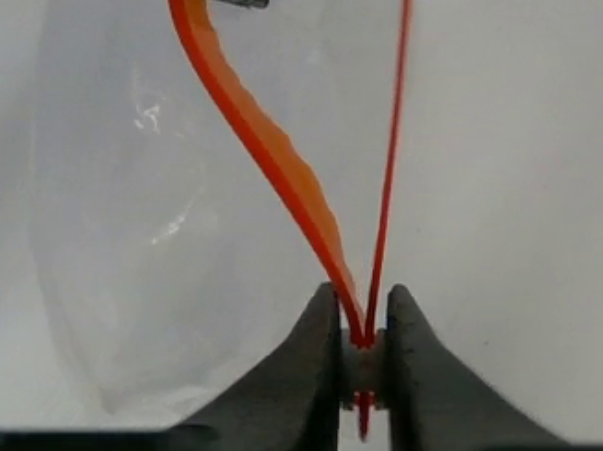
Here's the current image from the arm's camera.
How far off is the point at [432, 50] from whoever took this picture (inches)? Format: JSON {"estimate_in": 16.5}
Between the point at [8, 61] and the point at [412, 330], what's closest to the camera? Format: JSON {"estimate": "point at [412, 330]"}
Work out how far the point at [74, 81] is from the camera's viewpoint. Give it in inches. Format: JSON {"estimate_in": 16.8}
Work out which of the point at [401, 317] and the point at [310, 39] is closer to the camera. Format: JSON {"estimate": "point at [401, 317]"}
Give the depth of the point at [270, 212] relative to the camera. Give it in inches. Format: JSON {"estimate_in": 15.3}
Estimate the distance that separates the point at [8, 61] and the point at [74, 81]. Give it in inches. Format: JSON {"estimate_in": 1.7}
